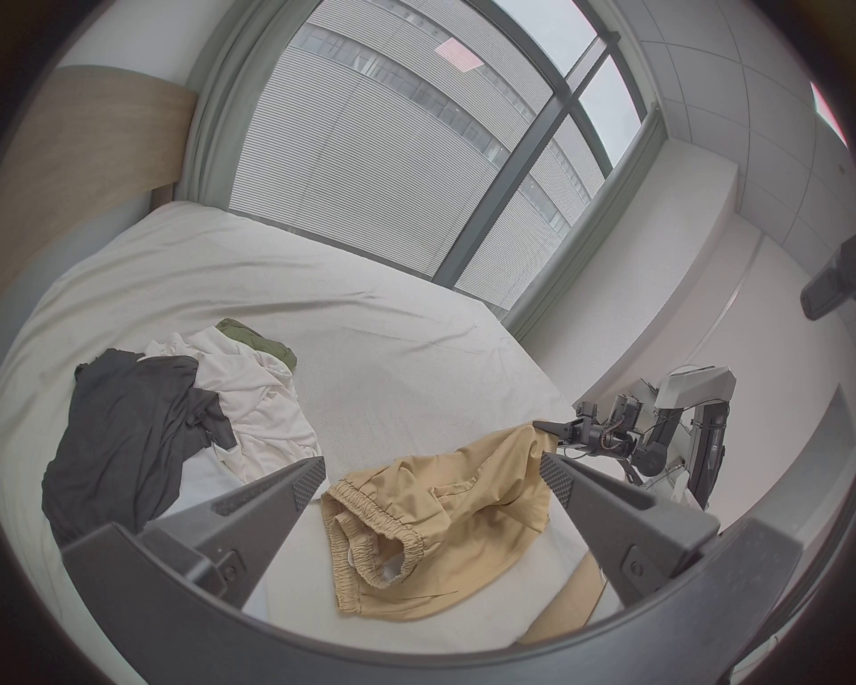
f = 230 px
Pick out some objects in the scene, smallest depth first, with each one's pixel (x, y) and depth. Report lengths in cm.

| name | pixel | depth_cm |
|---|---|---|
| olive green garment | [412, 537] | 21.0 |
| olive green garment | [233, 328] | 37.5 |
| grey curtain | [598, 219] | 147.0 |

